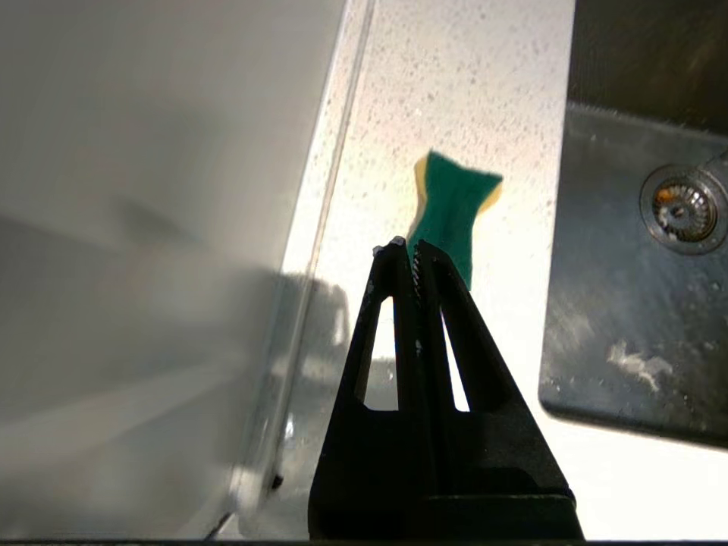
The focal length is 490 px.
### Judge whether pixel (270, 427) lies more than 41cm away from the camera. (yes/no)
no

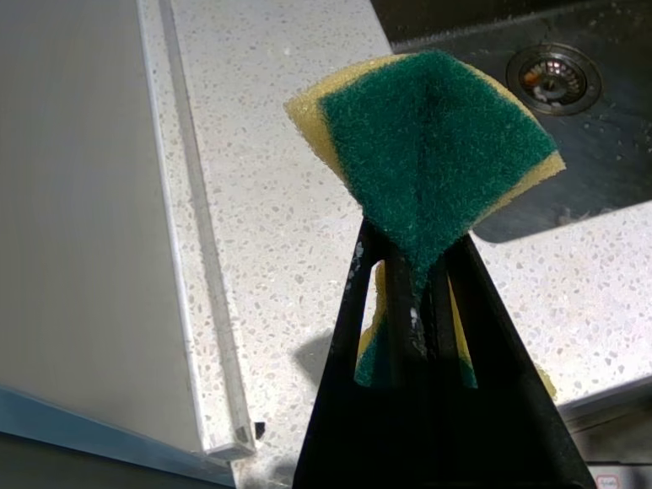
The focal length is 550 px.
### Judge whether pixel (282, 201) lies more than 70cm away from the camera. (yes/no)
no

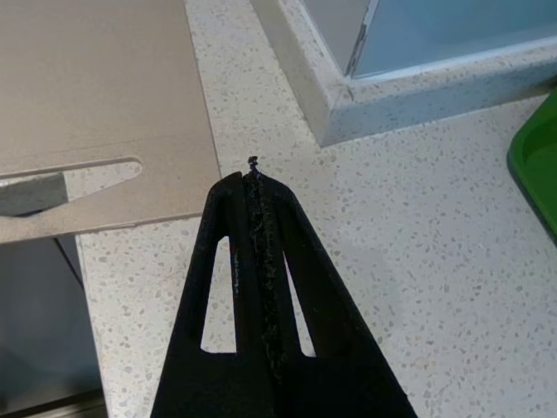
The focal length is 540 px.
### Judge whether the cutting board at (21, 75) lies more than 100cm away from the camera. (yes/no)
no

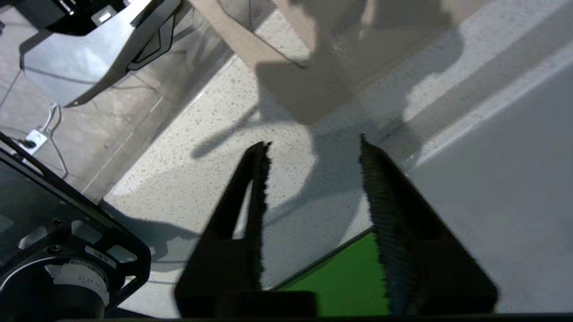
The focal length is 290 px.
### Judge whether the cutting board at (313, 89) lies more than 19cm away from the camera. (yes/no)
yes

